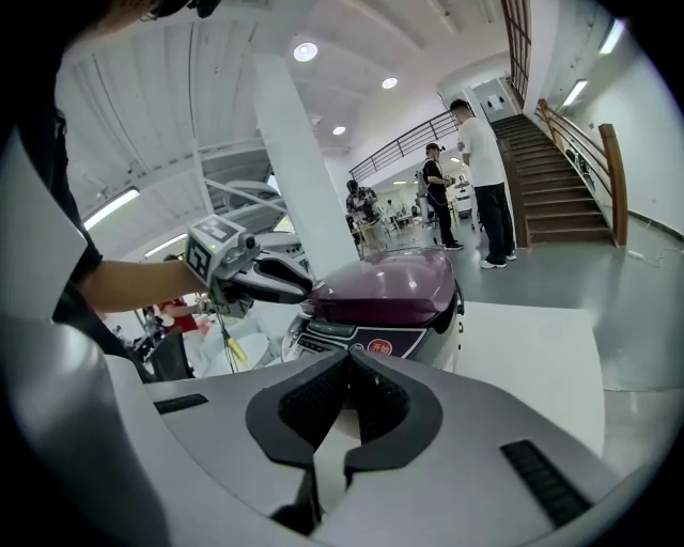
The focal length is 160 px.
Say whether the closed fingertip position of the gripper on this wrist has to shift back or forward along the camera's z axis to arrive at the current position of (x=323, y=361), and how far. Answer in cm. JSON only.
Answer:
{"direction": "back", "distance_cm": 2.1}

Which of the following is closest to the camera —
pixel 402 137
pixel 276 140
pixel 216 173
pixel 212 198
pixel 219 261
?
pixel 219 261

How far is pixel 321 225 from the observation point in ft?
2.967

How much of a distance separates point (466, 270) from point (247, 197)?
210.1 centimetres

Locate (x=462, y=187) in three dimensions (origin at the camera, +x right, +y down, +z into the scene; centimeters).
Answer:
(335.4, -252.4, 391.7)

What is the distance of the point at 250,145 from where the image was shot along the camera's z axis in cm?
84.9

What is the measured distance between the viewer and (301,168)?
81.1 centimetres

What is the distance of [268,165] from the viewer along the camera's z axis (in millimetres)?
1176

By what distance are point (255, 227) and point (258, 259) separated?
143.0 centimetres

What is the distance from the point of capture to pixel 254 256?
237mm

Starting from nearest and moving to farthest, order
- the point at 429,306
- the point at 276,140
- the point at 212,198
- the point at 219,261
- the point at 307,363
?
the point at 307,363 < the point at 429,306 < the point at 219,261 < the point at 276,140 < the point at 212,198

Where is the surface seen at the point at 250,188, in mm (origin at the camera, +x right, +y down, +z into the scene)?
(-657, -553, 900)

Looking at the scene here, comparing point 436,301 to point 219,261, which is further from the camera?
point 219,261

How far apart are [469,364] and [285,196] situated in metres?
1.117

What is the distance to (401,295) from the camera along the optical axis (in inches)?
6.01

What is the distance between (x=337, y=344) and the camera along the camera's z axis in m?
0.165

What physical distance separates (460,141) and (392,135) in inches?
230.78

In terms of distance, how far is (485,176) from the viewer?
42.06 inches

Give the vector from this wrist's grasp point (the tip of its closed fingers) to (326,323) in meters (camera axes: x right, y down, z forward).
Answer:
(-0.024, 0.015, 0.099)

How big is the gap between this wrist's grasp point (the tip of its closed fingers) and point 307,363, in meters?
0.030

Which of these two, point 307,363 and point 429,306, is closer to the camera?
point 307,363

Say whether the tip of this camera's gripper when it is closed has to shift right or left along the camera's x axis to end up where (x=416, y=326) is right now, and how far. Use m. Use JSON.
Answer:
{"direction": "right", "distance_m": 0.073}

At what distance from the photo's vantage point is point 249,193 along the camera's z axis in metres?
0.899

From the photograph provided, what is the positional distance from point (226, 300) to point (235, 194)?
994 mm

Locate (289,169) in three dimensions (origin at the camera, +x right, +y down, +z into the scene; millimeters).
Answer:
(-343, -580, 789)

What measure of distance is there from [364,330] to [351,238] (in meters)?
0.875

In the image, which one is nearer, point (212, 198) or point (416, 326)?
point (416, 326)
